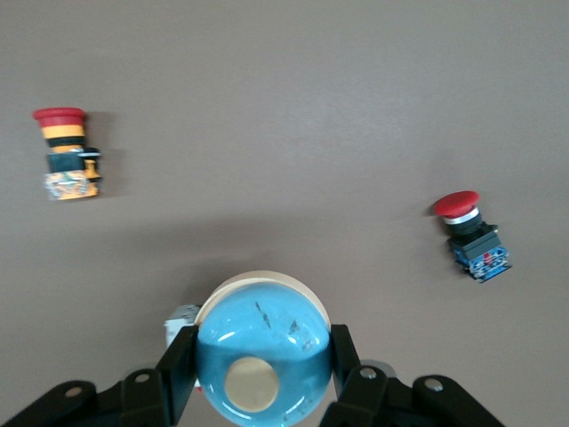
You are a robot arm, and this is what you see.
Query: distance camera point (32,260)
A. 1140 mm
B. 496 mm
C. 328 mm
D. 752 mm
Result: C
Query: Let me check the distance from the bell at pixel (261,355) to point (497,251).
A. 264 mm
B. 473 mm
Result: A
Query: Point (82,65) is how far from the camera?
A. 306 mm
B. 168 mm
C. 50 mm
D. 92 mm
Result: A
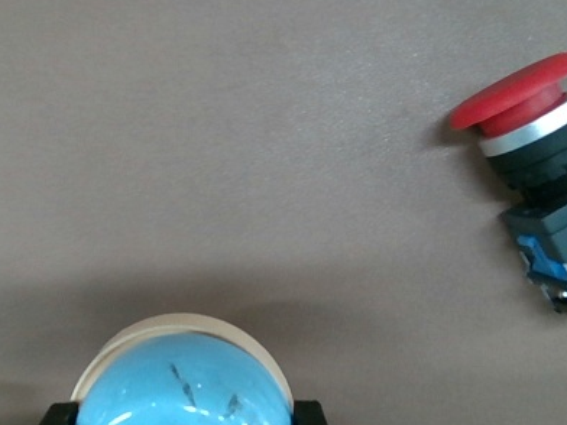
Query: distance camera point (114,269)
A. 193 mm
B. 484 mm
C. 306 mm
D. 122 mm
Result: A
Query: Let me check the distance from point (57,336) to point (20,70).
A. 61 mm
B. 96 mm
C. 24 mm
D. 38 mm
Result: B
Query: Point (421,334) is how far from the camera?
A. 35 mm
B. 197 mm
C. 110 mm
D. 62 mm
Result: B
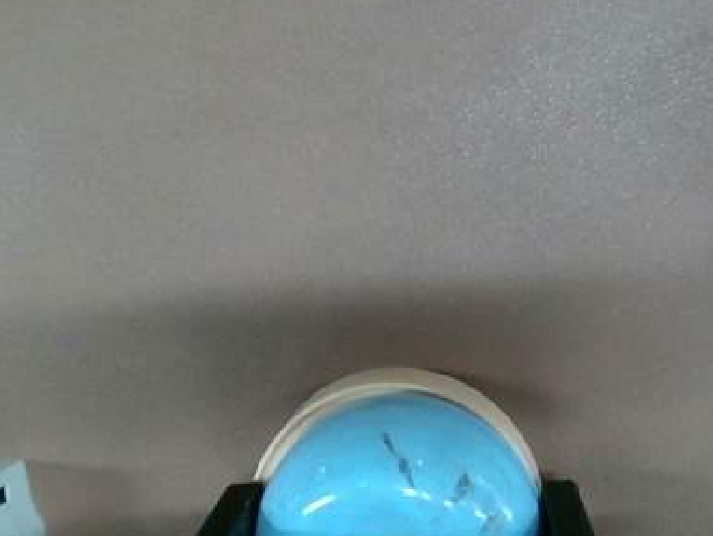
Query: distance camera point (361,42)
A. 71 mm
B. 157 mm
C. 105 mm
D. 234 mm
Result: B
Query: Let me check the distance from point (626,352) to point (30,32).
A. 151 mm
B. 93 mm
Result: A
Query: Point (620,467) is how far from the camera?
A. 155 mm
B. 87 mm
Result: A
